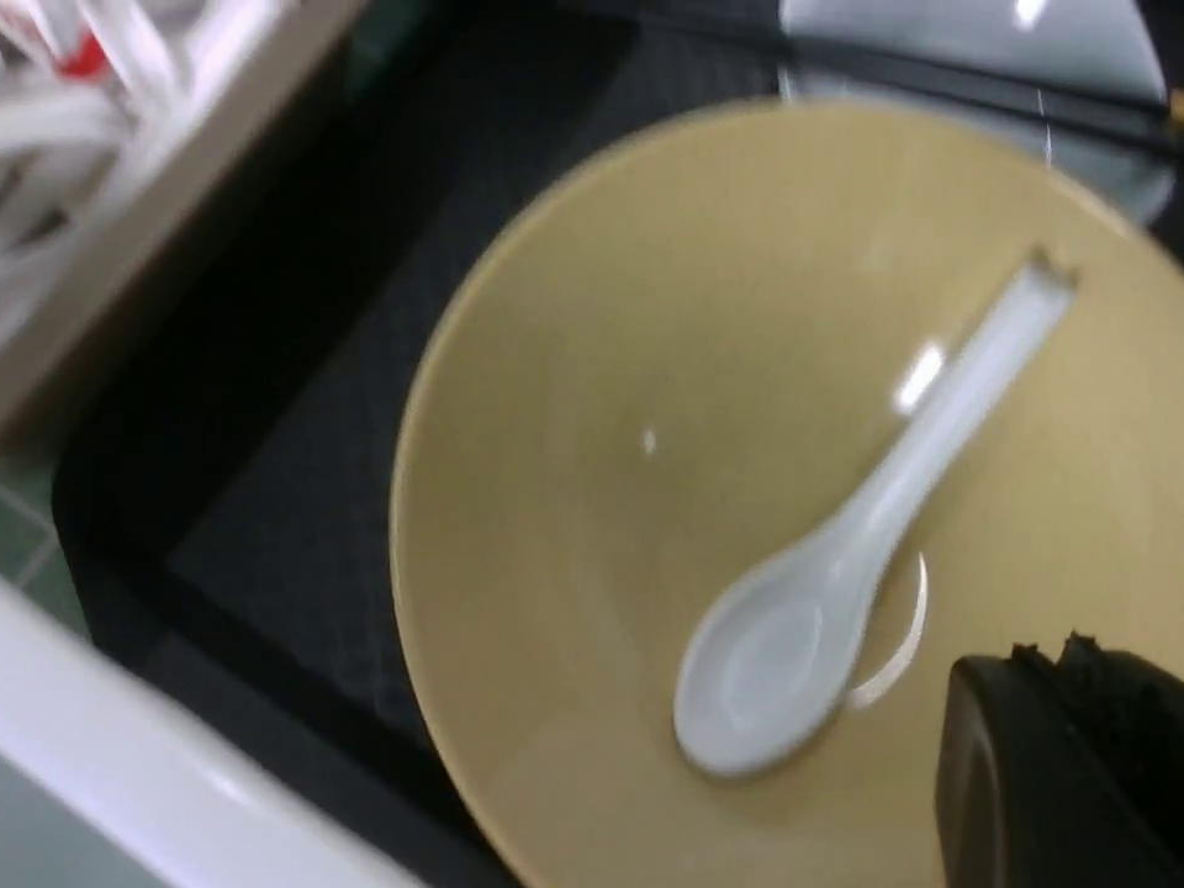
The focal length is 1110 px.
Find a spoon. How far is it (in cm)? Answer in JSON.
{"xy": [789, 630], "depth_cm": 33.0}
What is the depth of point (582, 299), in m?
0.314
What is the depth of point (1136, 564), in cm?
30.2
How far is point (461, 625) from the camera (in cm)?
28.2
